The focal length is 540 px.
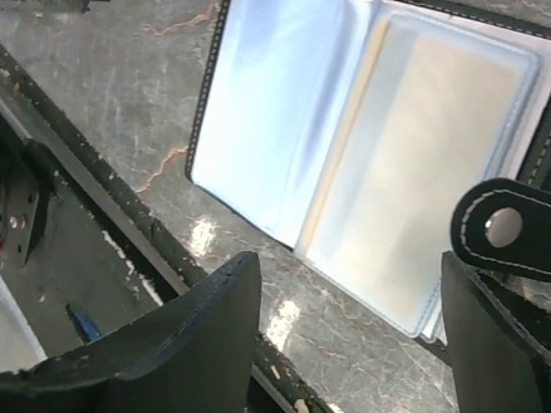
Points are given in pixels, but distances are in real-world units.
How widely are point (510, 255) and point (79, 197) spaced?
29.3 cm

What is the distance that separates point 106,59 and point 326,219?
0.646 feet

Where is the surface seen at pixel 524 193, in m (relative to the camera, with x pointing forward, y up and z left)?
(0.118, 0.003, -0.057)

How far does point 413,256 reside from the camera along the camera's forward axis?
0.551 ft

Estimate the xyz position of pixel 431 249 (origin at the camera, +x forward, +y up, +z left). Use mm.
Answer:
(163, -13, -48)

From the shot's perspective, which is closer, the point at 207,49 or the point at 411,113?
the point at 411,113

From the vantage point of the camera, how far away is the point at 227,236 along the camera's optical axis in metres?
0.251

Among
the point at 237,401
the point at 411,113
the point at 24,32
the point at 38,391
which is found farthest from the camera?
the point at 24,32

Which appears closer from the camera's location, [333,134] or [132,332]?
[132,332]

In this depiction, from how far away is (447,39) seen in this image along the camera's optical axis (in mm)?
156

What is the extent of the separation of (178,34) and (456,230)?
0.198 m

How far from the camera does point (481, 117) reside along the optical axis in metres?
0.149

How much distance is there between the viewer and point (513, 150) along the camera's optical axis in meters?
0.143

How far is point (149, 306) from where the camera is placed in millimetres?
301

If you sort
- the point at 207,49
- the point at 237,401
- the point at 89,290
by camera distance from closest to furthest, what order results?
the point at 237,401 → the point at 207,49 → the point at 89,290

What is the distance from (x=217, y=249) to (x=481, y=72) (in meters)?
0.149

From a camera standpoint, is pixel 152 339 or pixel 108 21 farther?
pixel 108 21

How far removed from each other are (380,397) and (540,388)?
131mm

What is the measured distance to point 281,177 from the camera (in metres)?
0.210

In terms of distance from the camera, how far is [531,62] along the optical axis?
5.48 inches

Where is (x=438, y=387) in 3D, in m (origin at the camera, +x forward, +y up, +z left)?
(0.173, -0.059, -0.054)

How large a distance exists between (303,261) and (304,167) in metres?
0.040

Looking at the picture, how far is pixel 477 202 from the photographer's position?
0.377 ft
